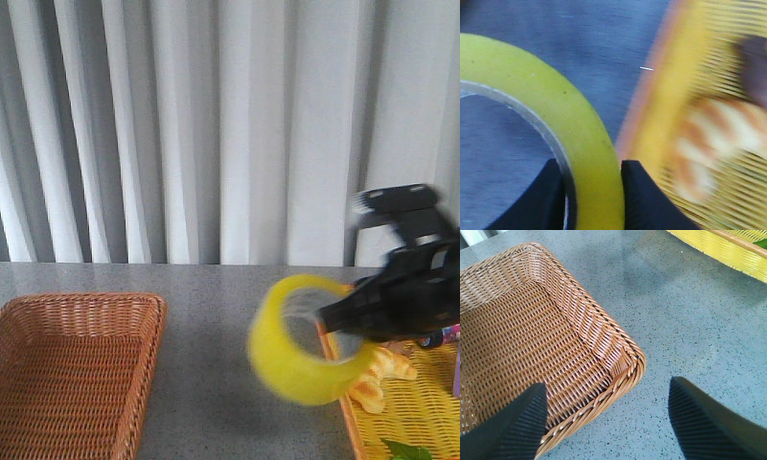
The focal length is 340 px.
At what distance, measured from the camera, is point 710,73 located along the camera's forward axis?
337mm

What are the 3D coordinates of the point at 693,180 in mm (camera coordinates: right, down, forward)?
(65, 53, 283)

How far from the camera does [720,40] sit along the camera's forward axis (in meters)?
0.347

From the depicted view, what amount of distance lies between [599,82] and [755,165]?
0.545 feet

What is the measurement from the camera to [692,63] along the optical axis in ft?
1.083

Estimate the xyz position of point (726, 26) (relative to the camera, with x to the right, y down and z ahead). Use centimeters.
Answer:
(11.3, -8.8, 34.5)

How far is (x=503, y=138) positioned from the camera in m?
0.331

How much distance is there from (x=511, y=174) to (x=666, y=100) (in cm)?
16.0

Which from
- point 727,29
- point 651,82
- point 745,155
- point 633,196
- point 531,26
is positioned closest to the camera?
point 633,196

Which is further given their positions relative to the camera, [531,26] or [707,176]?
[531,26]

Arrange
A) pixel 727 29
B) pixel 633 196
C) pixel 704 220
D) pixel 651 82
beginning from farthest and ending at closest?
pixel 727 29
pixel 704 220
pixel 651 82
pixel 633 196

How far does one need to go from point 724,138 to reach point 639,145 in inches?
2.94

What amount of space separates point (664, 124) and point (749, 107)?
7.3cm

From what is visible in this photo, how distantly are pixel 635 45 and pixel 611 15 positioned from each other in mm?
49

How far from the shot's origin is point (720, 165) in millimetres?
309

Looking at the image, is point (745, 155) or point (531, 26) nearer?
point (745, 155)

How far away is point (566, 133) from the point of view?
0.096 m

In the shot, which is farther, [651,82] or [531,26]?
[531,26]

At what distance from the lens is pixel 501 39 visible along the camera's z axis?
0.374 m

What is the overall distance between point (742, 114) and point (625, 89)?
0.114m

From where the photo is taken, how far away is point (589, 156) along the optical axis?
0.313 feet

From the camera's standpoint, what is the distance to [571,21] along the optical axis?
384 millimetres

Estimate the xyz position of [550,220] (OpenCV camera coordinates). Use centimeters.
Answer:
(-1.5, 2.4, 7.9)
